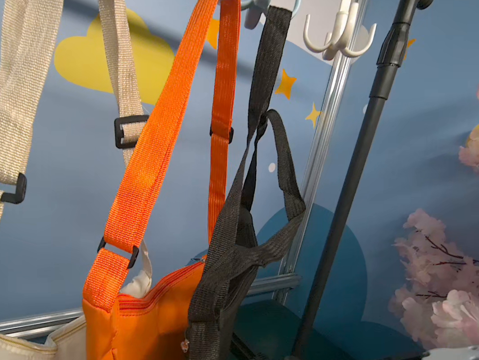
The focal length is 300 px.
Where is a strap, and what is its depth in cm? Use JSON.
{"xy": [135, 199], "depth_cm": 21.8}
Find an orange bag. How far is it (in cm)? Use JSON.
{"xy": [135, 330], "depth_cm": 26.1}
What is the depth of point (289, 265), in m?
0.973
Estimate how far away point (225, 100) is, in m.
0.348
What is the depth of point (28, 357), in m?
0.247
